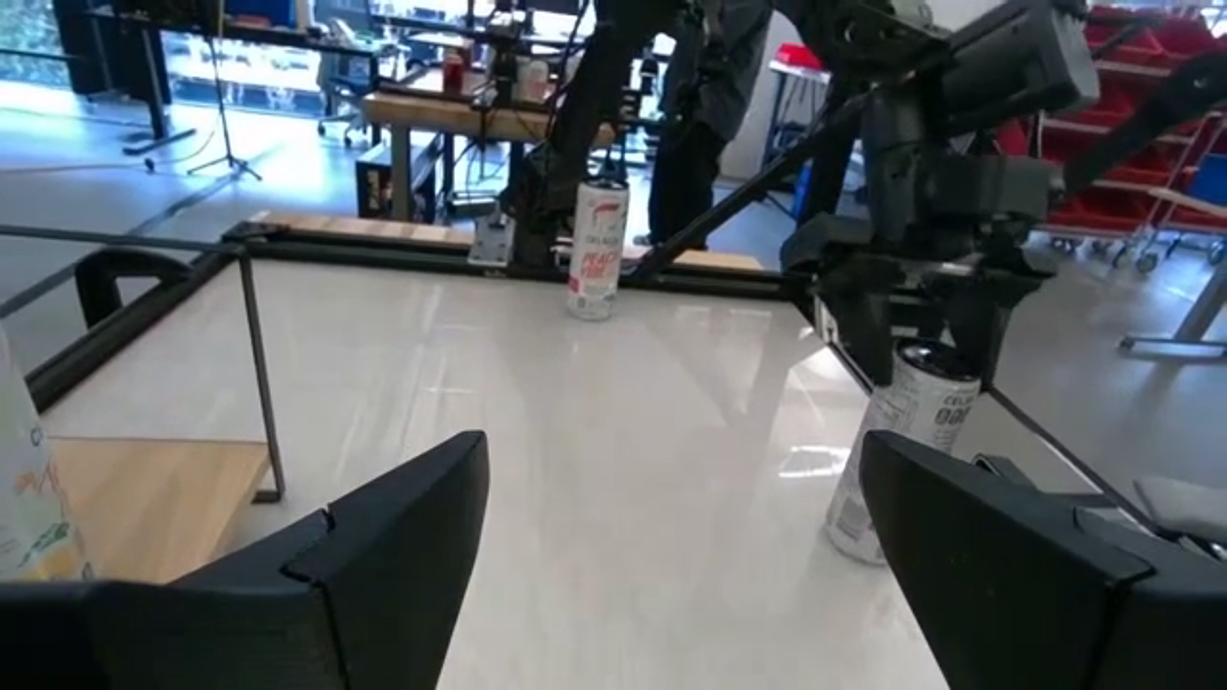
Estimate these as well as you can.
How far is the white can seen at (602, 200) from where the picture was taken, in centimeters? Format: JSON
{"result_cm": 68.2}
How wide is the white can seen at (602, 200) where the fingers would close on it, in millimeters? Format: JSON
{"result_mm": 55}
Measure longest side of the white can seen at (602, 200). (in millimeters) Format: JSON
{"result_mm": 169}
